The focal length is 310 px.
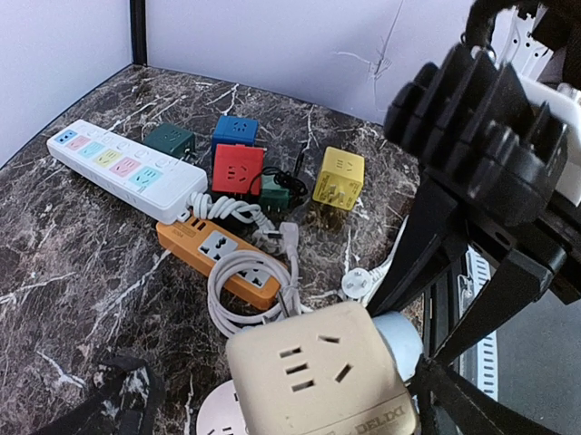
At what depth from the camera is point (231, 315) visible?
11.23 inches

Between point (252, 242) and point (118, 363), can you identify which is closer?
point (118, 363)

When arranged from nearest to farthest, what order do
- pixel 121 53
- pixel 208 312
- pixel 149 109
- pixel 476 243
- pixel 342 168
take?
1. pixel 476 243
2. pixel 208 312
3. pixel 342 168
4. pixel 149 109
5. pixel 121 53

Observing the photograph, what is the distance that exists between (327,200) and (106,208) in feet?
1.02

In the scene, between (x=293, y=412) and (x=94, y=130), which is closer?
(x=293, y=412)

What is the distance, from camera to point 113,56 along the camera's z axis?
616 mm

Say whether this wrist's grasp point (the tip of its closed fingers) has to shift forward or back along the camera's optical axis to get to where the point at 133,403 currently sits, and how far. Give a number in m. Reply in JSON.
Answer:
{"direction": "back", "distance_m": 0.018}

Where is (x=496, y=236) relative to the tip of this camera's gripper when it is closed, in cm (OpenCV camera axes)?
(8.4, -4.7, 1.3)

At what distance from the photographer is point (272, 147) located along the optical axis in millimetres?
513

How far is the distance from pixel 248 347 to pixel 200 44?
0.76 metres

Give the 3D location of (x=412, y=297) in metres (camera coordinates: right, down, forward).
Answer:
(0.067, 0.041, 0.147)

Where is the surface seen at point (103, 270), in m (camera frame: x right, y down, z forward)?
(-0.211, 0.061, 0.323)

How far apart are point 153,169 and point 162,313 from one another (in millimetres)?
175

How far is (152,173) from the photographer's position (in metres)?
0.36

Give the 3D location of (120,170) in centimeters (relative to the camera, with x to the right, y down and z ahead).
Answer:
(-20.7, -6.1, 35.7)

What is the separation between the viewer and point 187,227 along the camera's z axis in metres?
0.35

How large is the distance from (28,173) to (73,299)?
262 mm

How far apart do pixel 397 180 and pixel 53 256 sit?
540mm

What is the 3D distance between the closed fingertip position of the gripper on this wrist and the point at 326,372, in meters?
0.01

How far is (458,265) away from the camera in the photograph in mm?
416

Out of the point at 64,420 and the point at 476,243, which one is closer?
the point at 64,420

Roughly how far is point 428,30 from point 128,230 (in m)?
0.66

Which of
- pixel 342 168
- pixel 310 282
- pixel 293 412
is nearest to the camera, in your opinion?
pixel 293 412

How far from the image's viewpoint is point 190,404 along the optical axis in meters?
0.25

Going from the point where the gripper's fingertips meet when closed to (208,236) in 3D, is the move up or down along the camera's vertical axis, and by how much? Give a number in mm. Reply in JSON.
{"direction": "up", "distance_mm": 33}

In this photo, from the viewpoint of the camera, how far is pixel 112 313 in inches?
11.57

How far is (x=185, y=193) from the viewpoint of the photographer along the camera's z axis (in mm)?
341
